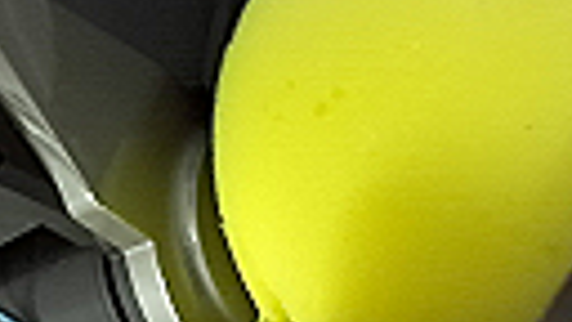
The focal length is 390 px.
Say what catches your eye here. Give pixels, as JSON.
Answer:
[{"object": "sponge", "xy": [431, 136]}]

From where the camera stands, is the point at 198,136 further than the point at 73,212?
Yes

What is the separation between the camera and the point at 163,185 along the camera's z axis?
0.142 meters

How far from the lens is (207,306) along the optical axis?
5.52 inches

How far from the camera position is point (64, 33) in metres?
0.142

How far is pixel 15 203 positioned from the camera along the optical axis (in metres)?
0.123

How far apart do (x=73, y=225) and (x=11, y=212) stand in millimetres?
21

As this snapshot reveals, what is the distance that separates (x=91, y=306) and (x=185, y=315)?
0.040 meters

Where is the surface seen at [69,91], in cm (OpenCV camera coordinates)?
(-7.5, -2.4, 13.2)

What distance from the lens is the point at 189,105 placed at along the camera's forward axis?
163mm

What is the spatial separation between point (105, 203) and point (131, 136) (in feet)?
0.091

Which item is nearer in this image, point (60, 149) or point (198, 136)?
point (60, 149)

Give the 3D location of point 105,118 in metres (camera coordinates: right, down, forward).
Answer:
(-0.064, -0.015, 0.136)

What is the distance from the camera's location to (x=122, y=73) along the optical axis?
149mm

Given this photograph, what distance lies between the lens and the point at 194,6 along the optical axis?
0.844 ft

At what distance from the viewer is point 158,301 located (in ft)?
0.439

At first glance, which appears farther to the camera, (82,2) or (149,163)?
(82,2)

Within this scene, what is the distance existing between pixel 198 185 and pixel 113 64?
0.057m
